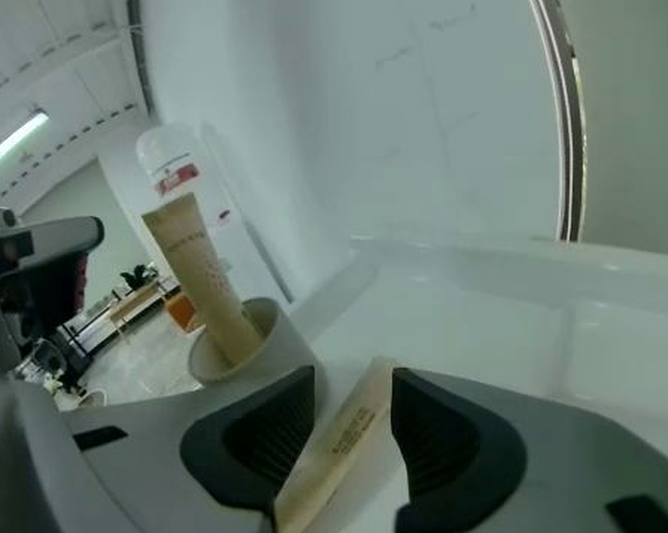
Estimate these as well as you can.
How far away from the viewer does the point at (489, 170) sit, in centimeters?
About 16.3cm from the camera.
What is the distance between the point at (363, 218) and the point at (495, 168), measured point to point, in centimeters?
My estimate is 21.8cm.
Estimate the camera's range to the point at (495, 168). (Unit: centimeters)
Its depth is about 15.8cm.
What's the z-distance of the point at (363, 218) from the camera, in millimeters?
354mm from the camera.
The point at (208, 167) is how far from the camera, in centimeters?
The camera is 84.8cm from the point at (208, 167).
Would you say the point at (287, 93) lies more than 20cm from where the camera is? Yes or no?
yes
